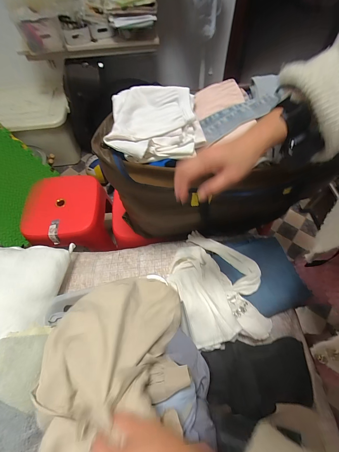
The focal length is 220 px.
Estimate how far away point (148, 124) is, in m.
0.489
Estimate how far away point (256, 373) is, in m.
0.544
